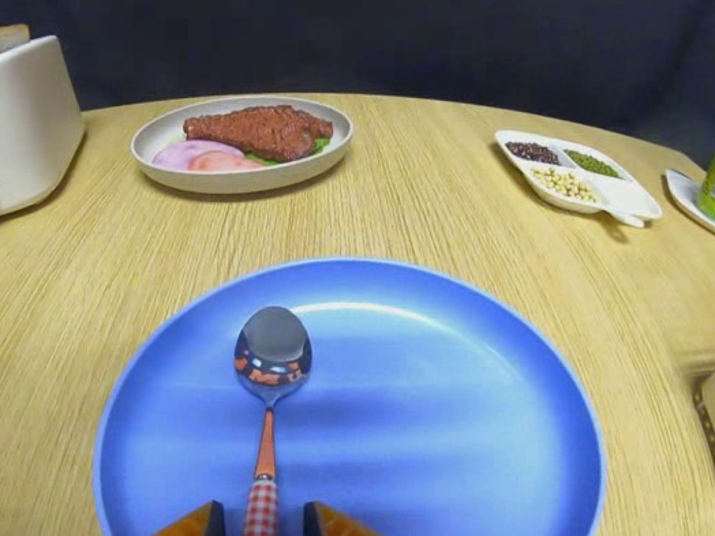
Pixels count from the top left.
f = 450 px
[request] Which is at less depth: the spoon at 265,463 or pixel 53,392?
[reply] The spoon at 265,463 is closest.
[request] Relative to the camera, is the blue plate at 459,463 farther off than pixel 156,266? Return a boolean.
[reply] false
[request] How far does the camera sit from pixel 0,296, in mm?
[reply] Approximately 227 mm.
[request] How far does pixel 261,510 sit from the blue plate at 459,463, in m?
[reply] approx 0.087 m
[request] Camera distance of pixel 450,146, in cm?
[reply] 45.1 cm, roughly.
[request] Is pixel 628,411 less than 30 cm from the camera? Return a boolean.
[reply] true
